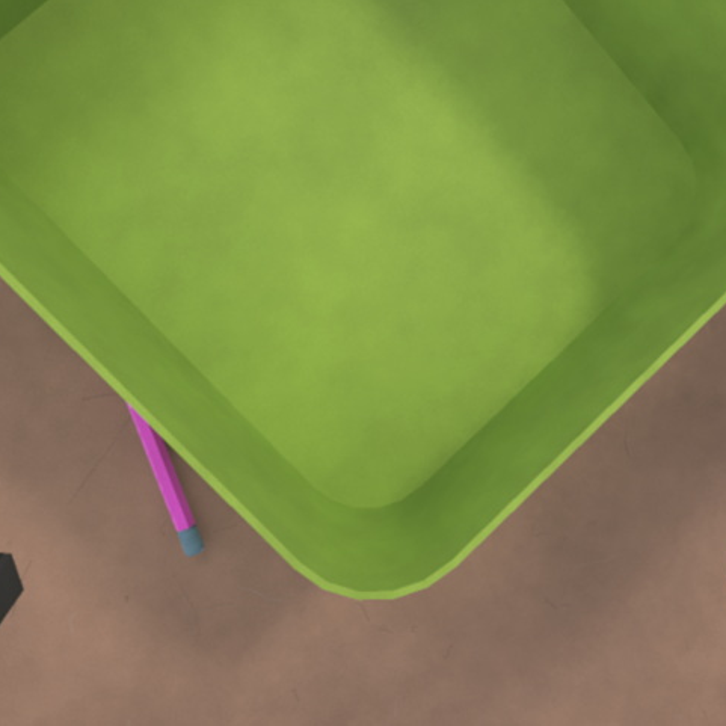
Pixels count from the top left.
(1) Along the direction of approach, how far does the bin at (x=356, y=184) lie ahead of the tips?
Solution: 213 millimeters
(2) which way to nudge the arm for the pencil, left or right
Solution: Left
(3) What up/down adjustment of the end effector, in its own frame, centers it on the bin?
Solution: Up: 2 millimeters
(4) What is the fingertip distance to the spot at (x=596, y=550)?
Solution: 238 millimeters
